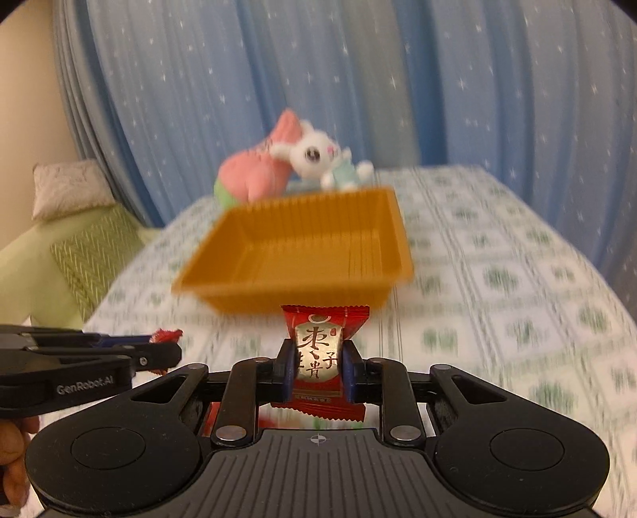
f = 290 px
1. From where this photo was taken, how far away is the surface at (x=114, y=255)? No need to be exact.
106 centimeters.
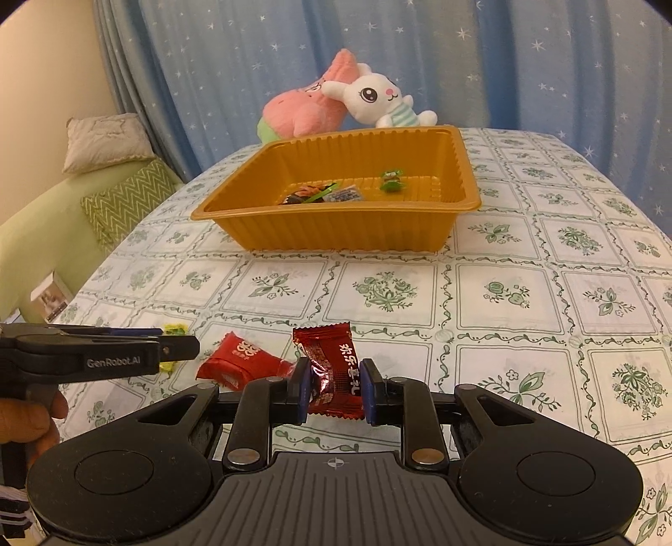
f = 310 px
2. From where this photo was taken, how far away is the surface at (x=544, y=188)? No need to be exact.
33 centimeters.
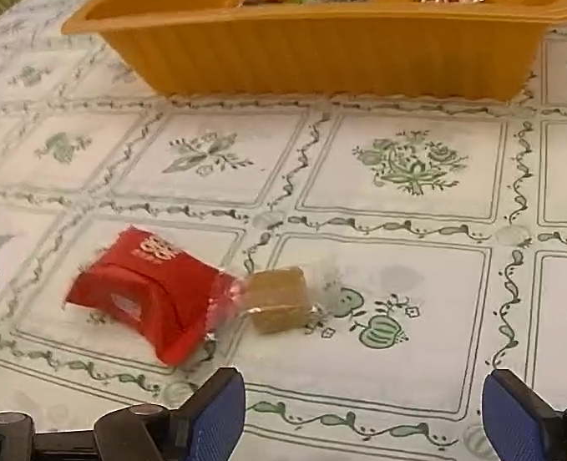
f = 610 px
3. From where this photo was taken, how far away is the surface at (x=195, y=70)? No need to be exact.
34 centimeters.
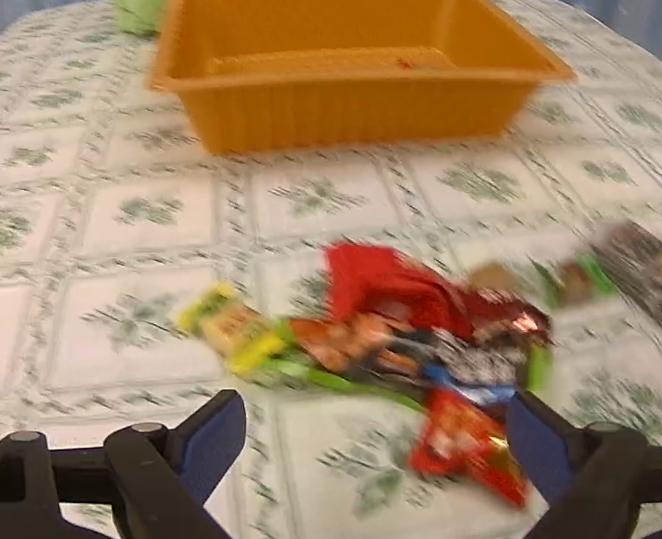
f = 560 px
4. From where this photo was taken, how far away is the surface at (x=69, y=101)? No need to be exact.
42 centimeters.
